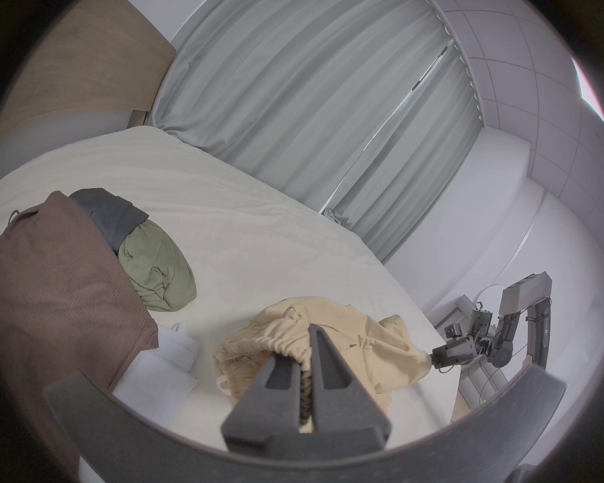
Query: How do the spot at pixel (394, 220) and the spot at pixel (250, 291) compare, which is closer to the camera?
Options: the spot at pixel (250, 291) | the spot at pixel (394, 220)
Result: the spot at pixel (250, 291)
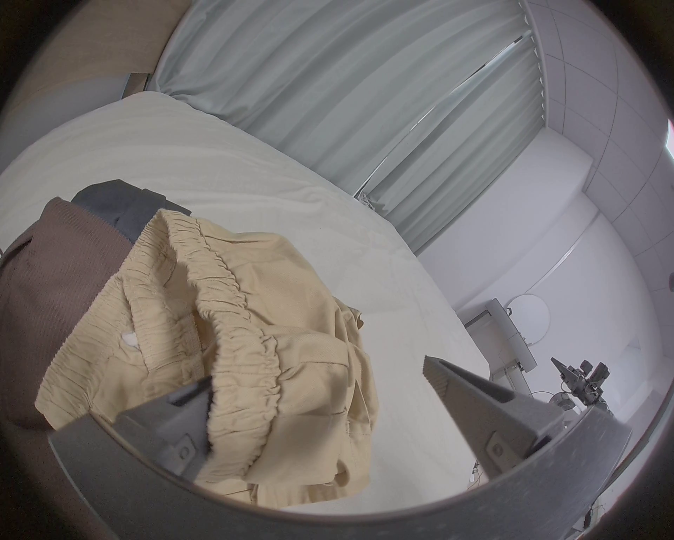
Query: How do the spot at pixel (356, 213) and the spot at pixel (436, 235) compare, which is closer to the camera?
Options: the spot at pixel (436, 235) | the spot at pixel (356, 213)
Result: the spot at pixel (356, 213)
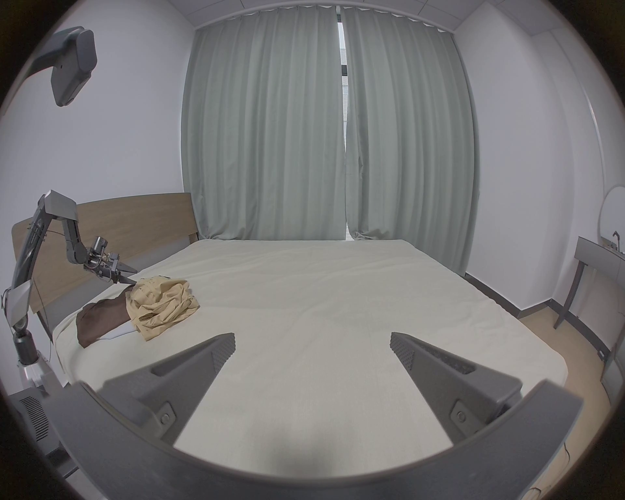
Query: How do the spot at pixel (233, 258) and the spot at pixel (340, 154) compare, which is closer to the camera?
Options: the spot at pixel (340, 154) | the spot at pixel (233, 258)
Result: the spot at pixel (233, 258)
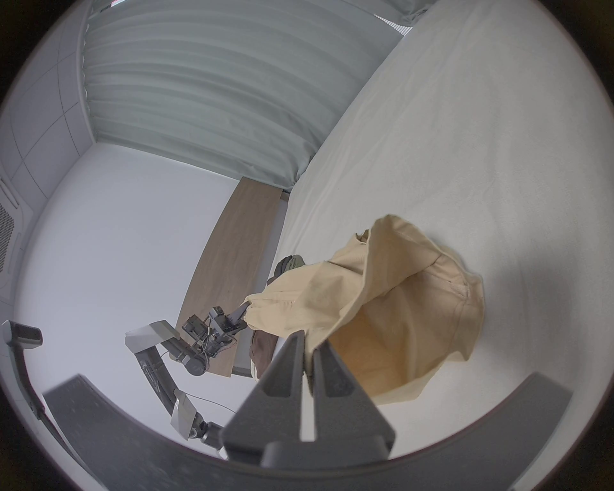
Query: How do the spot at pixel (259, 349) and the spot at pixel (423, 195) compare, which is closer to the camera?
Options: the spot at pixel (423, 195) | the spot at pixel (259, 349)
Result: the spot at pixel (423, 195)
